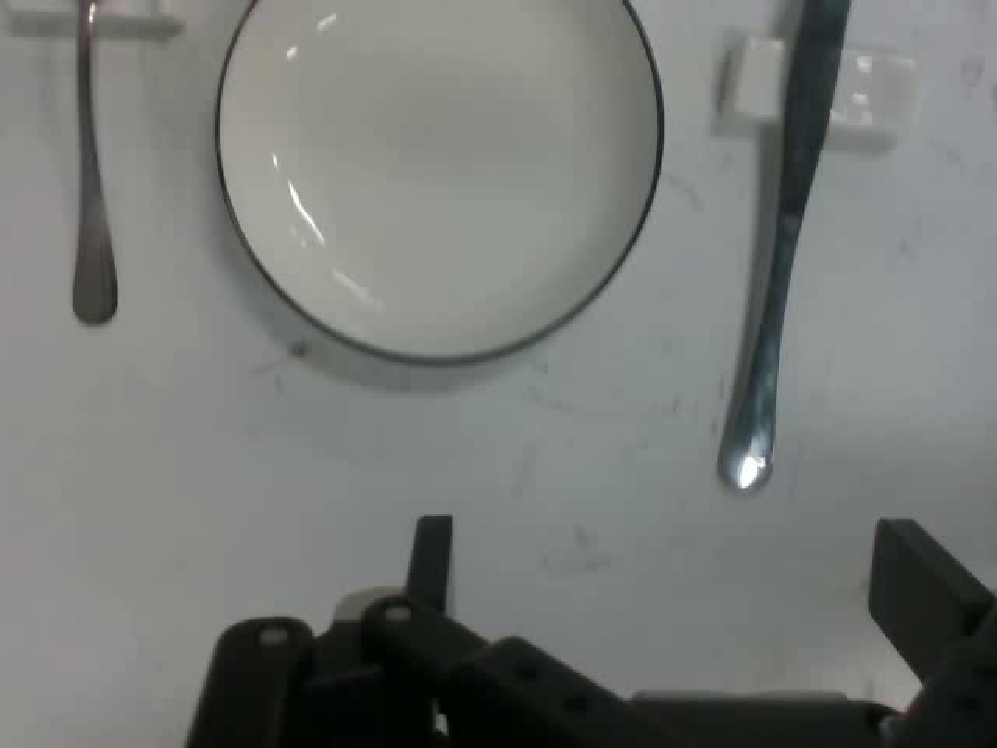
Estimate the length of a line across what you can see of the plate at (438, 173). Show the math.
True size ≈ 18.3 cm
Edge pixels: (221, 182), (656, 182)
Size in pixels = 656 - 221 = 435 px
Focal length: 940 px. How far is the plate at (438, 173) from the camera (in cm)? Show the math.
Distance = focal length * true size / size in pixels = 940 * 18.3 / 435 = 39.5 cm
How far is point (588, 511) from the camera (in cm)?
43.5
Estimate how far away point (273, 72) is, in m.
0.409
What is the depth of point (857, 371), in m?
0.423
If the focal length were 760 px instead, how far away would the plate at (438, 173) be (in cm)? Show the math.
Distance = focal length * true size / size in pixels = 760 * 18.3 / 435 = 32.0 cm
